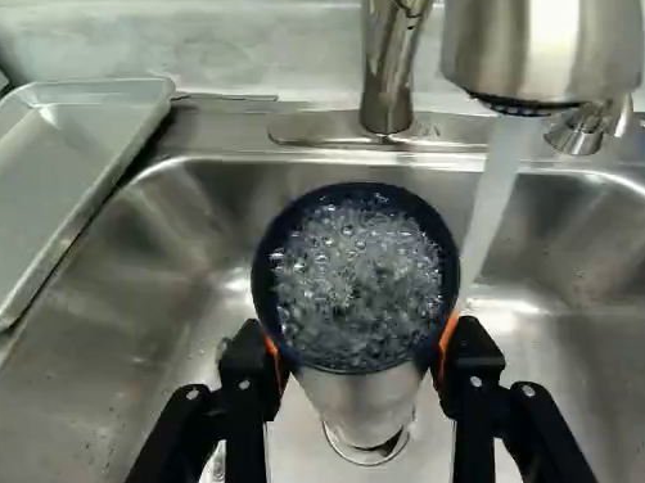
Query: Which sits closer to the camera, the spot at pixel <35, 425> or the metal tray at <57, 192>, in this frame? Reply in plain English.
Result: The nearer one is the spot at pixel <35, 425>.
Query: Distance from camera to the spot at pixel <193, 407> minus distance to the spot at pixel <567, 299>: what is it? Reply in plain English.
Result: Depth difference is -22.9 centimetres.
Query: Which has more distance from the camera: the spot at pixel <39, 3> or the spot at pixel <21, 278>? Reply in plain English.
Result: The spot at pixel <39, 3> is further away.
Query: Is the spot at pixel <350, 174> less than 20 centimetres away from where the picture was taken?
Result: nope
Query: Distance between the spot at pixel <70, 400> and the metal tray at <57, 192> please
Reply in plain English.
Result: ~21.3 centimetres
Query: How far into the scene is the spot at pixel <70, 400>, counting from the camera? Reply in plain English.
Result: About 27.7 centimetres.
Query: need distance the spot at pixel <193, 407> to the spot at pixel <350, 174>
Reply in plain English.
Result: That's roughly 25.7 centimetres.
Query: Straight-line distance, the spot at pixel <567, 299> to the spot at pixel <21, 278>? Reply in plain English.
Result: They're about 53.3 centimetres apart.
